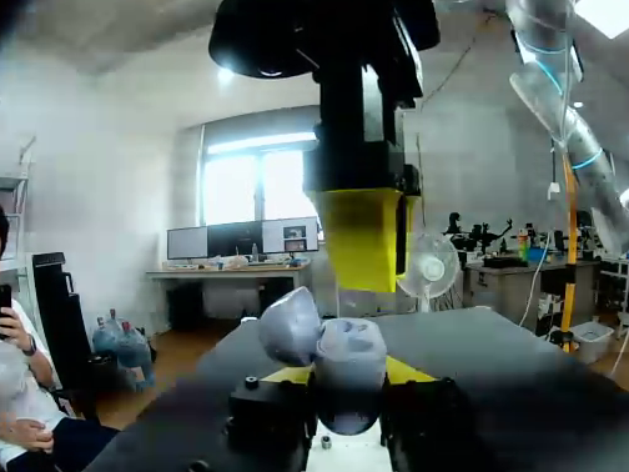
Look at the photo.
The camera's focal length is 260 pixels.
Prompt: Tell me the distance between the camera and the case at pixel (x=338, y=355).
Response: Around 8 cm.

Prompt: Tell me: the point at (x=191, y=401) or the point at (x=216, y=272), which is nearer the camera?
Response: Going with the point at (x=191, y=401).

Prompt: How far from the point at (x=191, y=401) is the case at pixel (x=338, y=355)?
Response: Estimated: 34 cm.

